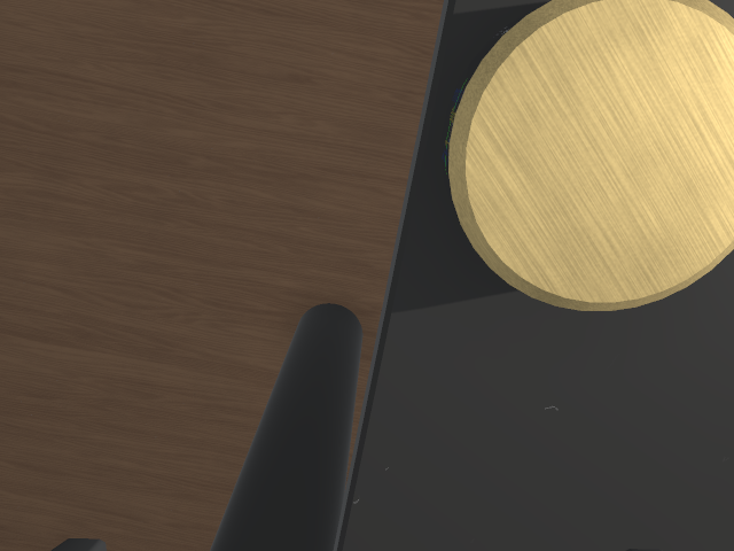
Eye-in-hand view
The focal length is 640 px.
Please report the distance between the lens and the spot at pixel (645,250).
approx. 16.9 centimeters

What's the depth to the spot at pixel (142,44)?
approx. 76.6 centimeters

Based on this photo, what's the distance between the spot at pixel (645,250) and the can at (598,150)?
approx. 3.0 centimeters

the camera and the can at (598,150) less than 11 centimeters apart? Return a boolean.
false

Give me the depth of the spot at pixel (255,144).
approx. 79.6 centimeters

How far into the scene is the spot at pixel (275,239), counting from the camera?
approx. 83.0 centimeters

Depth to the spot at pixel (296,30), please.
approx. 75.5 centimeters

